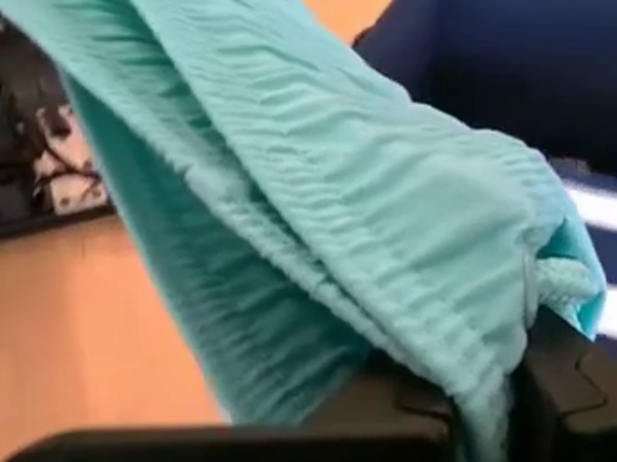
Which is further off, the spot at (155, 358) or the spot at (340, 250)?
The spot at (155, 358).
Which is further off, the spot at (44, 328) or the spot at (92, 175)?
The spot at (92, 175).
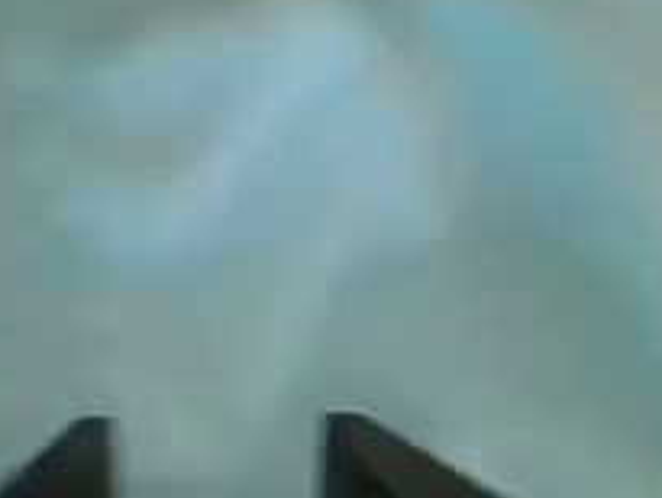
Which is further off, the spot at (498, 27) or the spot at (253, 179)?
The spot at (498, 27).
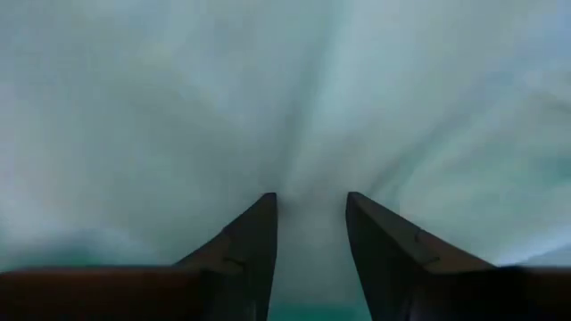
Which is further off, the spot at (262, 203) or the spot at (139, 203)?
The spot at (139, 203).
